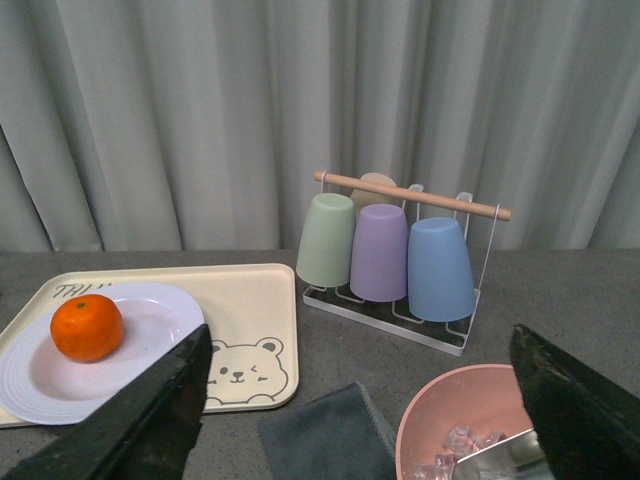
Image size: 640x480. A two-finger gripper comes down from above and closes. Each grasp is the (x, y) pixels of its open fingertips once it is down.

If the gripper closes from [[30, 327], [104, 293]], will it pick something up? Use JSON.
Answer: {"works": false, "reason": "misses"}

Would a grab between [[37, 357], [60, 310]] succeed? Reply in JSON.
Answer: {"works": false, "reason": "slips"}

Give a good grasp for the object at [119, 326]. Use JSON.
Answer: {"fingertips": [[45, 342], [127, 312]]}

